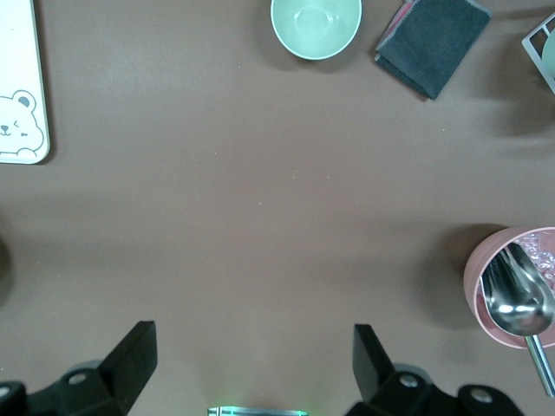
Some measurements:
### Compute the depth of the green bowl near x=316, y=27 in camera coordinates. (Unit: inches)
About 18.9in.

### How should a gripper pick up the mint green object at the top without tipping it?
Grip it gently by its rim and keep it level while lifting.

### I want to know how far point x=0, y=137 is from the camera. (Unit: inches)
About 20.5in.

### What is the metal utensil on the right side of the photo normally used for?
It is a spoon, normally used for scooping, stirring or eating food.

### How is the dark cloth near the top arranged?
Folded and lying flat

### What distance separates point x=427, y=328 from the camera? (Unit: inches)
About 23.8in.

